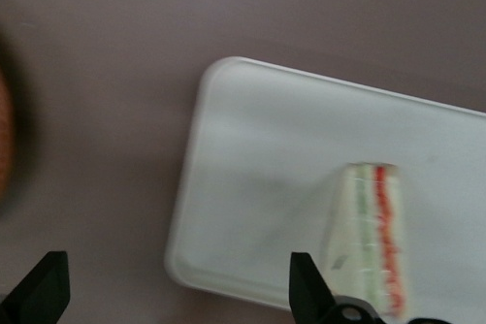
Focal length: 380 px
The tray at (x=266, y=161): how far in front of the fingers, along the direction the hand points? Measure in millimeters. Close to 229 millimeters.
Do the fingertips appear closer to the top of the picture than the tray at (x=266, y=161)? No.
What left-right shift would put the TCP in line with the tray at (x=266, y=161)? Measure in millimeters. About 72 millimeters right, I think.
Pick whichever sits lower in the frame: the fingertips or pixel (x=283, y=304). Pixel (x=283, y=304) is lower in the frame.
